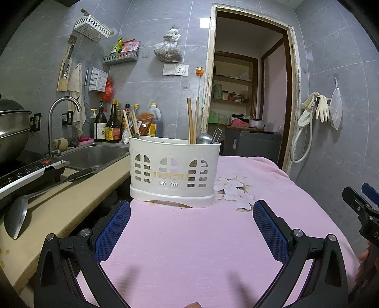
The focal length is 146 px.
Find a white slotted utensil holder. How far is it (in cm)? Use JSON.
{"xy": [174, 174], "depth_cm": 26.7}
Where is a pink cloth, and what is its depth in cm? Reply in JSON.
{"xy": [190, 249], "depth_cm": 17.5}
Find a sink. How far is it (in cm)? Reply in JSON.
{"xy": [95, 156], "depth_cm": 71.8}
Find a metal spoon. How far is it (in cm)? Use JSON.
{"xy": [205, 139], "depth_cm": 30.9}
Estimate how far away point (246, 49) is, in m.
1.728
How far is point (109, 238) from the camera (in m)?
0.071
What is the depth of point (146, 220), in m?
0.228
